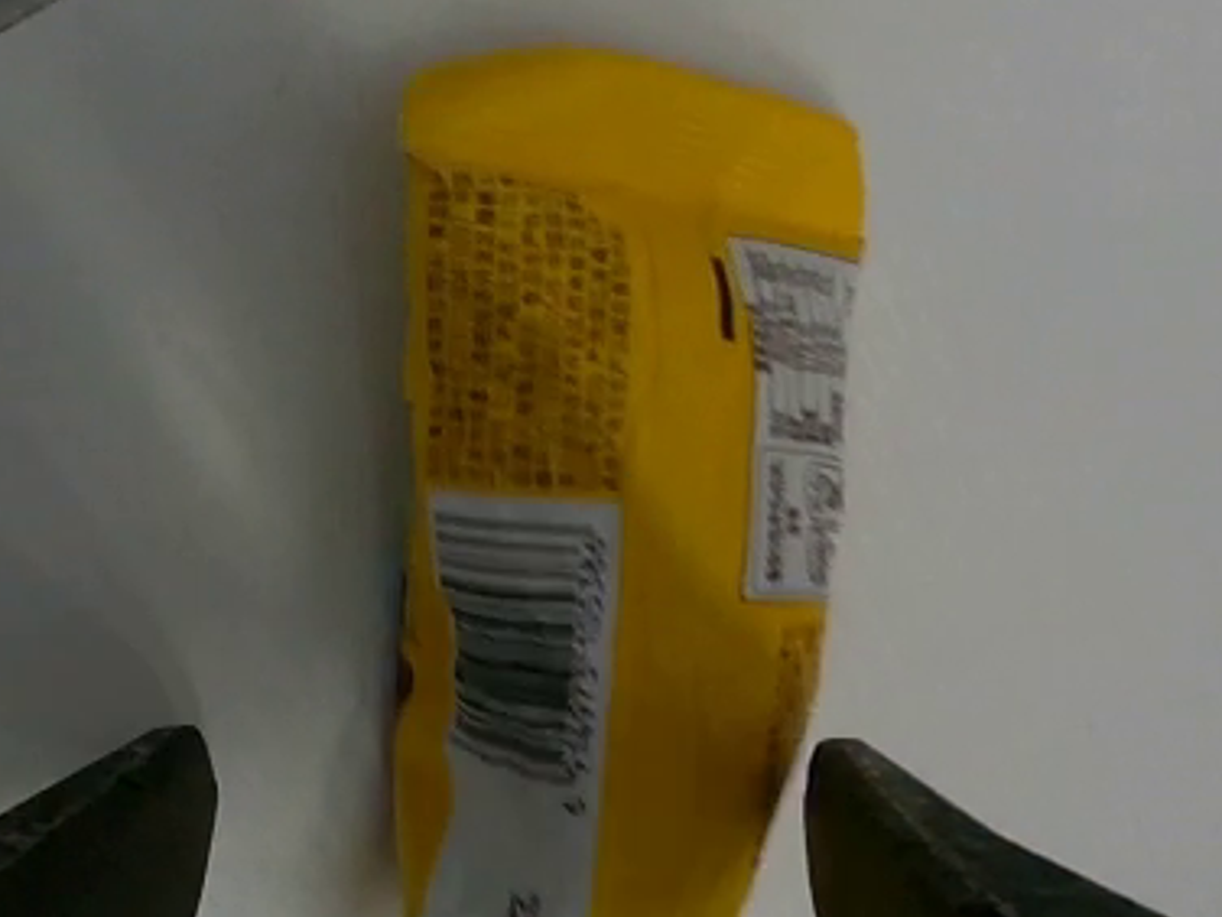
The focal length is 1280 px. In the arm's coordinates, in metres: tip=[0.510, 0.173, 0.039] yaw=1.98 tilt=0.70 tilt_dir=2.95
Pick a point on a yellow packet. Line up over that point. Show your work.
Yellow packet: pixel (632, 232)
Where the gripper would land: (502, 763)
Gap right in the picture: about 0.012 m
Gap up in the picture: about 0.059 m
Picture right, in the arm's axes = (cos(yaw), sin(yaw)) = (cos(1.98), sin(1.98)) = (-0.398, 0.917)
Picture up, in the arm's axes = (-sin(yaw), cos(yaw)) = (-0.917, -0.398)
Move = gap right * picture right + gap up * picture up = 0.012 * (-0.398, 0.917) + 0.059 * (-0.917, -0.398) = (-0.059, -0.012) m
New position = tip + move = (0.510, 0.173) + (-0.059, -0.012) = (0.451, 0.161) m
Distance to move = sqrt((-0.059)^2 + (-0.012)^2) = 0.060 m
Already lined up (within 0.02 m)? 0.060 >= 0.02, so no
